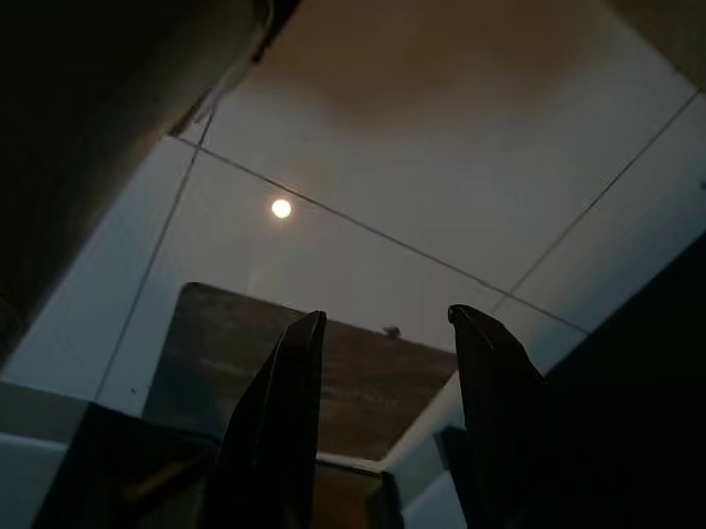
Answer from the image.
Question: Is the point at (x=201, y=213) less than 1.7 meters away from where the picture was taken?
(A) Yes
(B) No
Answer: (A) Yes

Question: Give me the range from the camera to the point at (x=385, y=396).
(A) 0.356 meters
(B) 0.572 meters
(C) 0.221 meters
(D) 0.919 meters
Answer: (D) 0.919 meters

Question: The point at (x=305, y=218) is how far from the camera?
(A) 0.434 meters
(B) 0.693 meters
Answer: (B) 0.693 meters

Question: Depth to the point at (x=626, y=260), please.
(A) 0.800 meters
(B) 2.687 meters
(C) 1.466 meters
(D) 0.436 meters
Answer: (A) 0.800 meters

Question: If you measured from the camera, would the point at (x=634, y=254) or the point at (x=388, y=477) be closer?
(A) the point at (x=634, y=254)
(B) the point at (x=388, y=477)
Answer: (A) the point at (x=634, y=254)

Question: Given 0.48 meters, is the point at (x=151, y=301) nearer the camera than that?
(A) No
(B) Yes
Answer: (A) No

